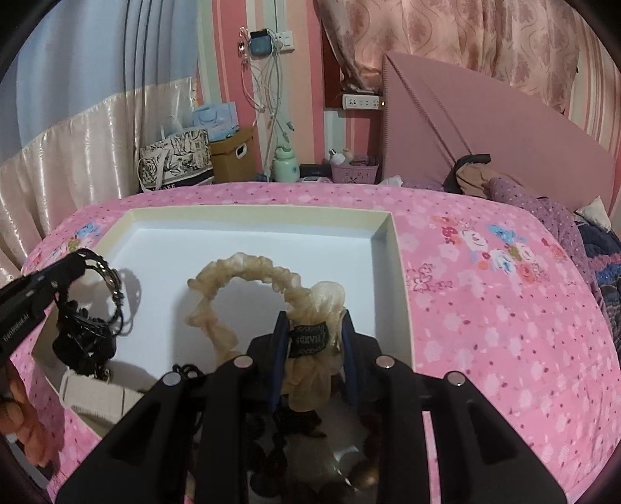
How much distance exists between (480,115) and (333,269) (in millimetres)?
981

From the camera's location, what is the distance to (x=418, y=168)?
0.826m

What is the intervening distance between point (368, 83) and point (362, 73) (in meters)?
0.049

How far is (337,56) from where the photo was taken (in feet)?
2.175

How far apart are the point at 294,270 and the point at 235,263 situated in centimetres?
9.8

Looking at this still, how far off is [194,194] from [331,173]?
2.491 ft

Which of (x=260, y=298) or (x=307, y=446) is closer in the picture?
(x=307, y=446)

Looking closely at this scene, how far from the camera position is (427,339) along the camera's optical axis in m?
0.150

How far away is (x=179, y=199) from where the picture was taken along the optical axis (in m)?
0.320

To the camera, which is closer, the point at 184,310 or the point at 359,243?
the point at 184,310

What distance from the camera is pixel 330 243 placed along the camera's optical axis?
232 millimetres

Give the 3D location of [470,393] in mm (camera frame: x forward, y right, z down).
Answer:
(51, 49, 42)

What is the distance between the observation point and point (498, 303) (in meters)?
0.156

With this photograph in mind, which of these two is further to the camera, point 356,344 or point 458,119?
point 458,119

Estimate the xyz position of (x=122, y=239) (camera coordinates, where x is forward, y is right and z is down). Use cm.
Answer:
(24.4, -24.9, -2.1)

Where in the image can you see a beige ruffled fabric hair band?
[248,271]

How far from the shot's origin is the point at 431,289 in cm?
17.9

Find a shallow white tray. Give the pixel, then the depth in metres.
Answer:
[252, 213], 0.237 metres

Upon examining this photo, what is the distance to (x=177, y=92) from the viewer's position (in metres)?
0.744
